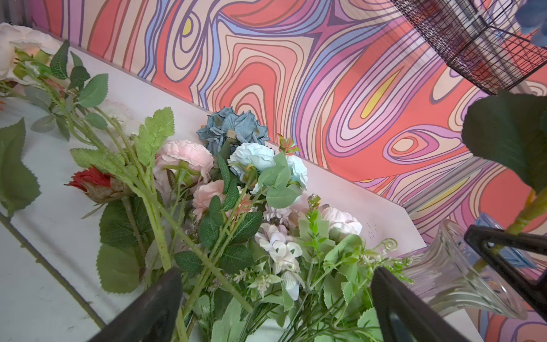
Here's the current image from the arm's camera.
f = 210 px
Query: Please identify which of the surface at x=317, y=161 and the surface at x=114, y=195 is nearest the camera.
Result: surface at x=114, y=195
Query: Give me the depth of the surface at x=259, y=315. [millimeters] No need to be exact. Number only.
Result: 237
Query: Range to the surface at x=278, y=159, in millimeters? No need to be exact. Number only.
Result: 284
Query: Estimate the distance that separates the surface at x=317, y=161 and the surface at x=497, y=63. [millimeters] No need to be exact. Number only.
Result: 486
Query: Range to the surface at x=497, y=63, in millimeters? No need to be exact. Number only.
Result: 473
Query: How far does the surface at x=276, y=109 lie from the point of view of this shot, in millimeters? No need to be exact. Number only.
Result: 551
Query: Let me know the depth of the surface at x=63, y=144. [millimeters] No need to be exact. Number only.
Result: 278
